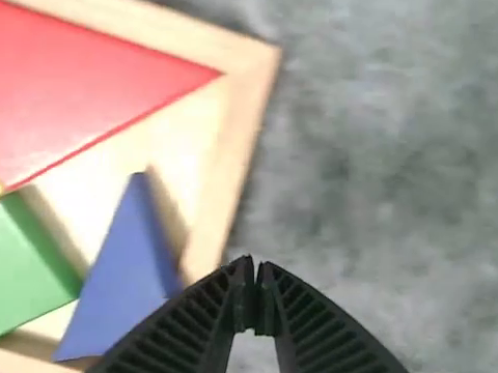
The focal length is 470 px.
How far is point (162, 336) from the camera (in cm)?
9.6
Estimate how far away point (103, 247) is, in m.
0.137
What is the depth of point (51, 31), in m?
0.122
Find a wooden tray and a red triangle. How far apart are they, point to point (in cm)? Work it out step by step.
Wooden tray: pixel (211, 125), depth ≈ 13.6 cm
Red triangle: pixel (43, 85), depth ≈ 12.5 cm
Difference across the image ≈ 4.4 cm
Depth difference = 13.6 − 12.5 = 1.1 cm
Straight-line distance = √(difference across the image² + depth difference²) = √(4.4² + 1.1²) = 4.5 cm
